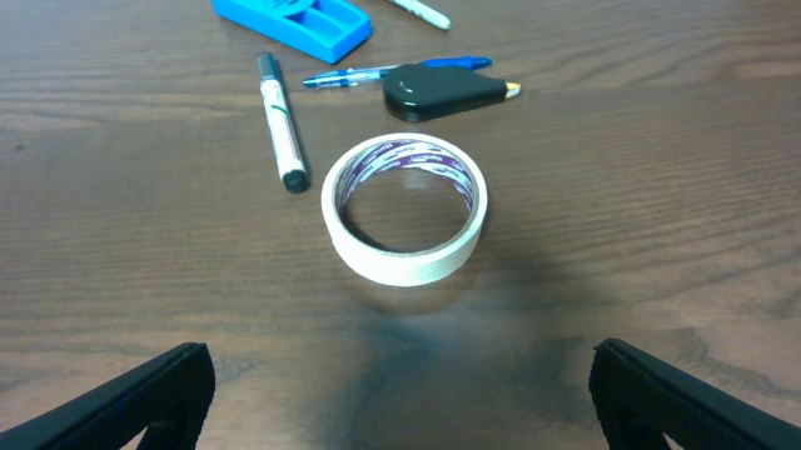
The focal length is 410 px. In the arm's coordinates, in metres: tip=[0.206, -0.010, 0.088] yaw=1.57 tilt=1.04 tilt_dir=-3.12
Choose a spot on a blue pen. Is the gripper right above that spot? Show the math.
Blue pen: pixel (341, 79)
Where the gripper would land: (407, 433)
Offset right in the picture ≈ -0.047 m
Offset up in the picture ≈ 0.237 m
Picture right, in the arm's axes = (cos(yaw), sin(yaw)) = (cos(1.57), sin(1.57)) = (0.001, 1.000)
Picture up, in the arm's axes = (-sin(yaw), cos(yaw)) = (-1.000, 0.001)
Move = offset right · picture right + offset up · picture up = -0.047 · (0.001, 1.000) + 0.237 · (-1.000, 0.001) = (-0.237, -0.047) m
Target = tip + move = (0.206, -0.010) + (-0.237, -0.047) = (-0.031, -0.057) m
Distance to move = √((-0.237)² + (-0.047)²) = 0.242 m
Lined up (within 0.02 m)? 0.242 ≥ 0.02, so no
